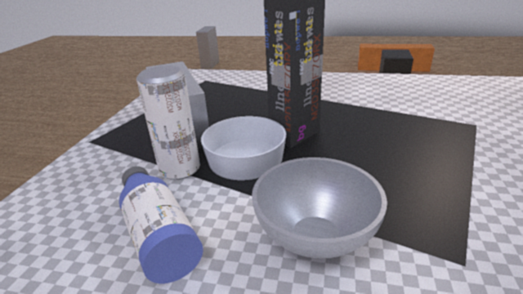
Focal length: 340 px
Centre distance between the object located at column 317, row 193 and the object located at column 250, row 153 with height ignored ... 6.5 in
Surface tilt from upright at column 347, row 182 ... 23 deg
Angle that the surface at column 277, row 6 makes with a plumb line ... 0 deg
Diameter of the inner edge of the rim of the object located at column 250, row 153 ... 4.2 in
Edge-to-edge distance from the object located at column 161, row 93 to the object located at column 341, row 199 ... 4.6 in
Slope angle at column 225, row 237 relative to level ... 0 deg
